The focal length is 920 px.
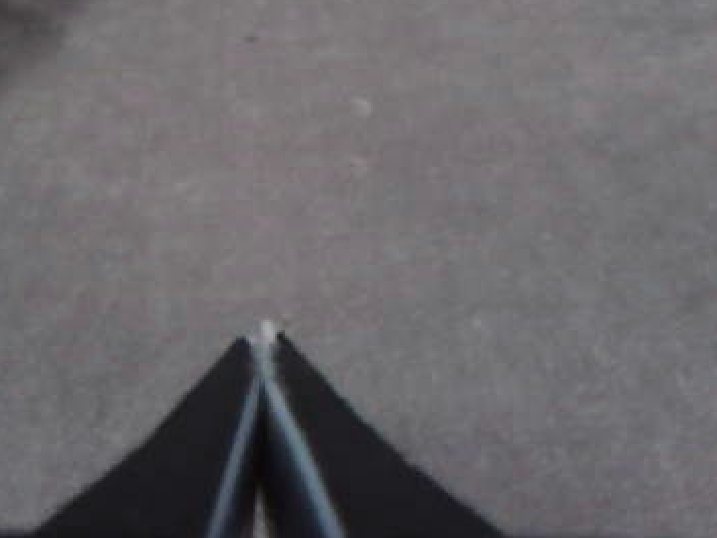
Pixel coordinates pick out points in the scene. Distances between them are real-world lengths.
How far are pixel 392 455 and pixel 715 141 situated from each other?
14.69 inches

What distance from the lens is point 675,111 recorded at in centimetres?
44.9

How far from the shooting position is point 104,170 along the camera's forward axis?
0.38 meters

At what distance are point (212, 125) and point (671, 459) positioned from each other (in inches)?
9.22

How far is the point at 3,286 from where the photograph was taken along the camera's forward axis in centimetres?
31.4

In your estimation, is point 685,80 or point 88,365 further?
point 685,80

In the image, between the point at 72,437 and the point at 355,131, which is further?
the point at 355,131

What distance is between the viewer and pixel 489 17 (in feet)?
1.72

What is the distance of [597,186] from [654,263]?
0.169 feet

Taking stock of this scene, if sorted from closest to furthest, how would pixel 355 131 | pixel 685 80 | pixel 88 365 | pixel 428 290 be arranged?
pixel 88 365 < pixel 428 290 < pixel 355 131 < pixel 685 80

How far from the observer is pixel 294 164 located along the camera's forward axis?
0.39 metres

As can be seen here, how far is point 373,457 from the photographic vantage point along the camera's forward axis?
3.79 inches

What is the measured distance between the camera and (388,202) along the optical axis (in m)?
0.37

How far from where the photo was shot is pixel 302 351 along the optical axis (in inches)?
11.89

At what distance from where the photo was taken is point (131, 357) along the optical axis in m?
0.29

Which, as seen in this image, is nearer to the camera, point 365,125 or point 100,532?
point 100,532

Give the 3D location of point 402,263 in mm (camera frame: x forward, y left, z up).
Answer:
(342, -16, 2)

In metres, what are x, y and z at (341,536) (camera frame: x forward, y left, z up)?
(0.082, 0.002, -0.023)

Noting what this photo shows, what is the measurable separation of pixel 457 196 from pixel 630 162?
0.275ft

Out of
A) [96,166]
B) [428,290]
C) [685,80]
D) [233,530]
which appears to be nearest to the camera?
[233,530]

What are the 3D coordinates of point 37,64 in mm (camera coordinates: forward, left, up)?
(446, 162, 103)

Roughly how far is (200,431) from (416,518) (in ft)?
0.09
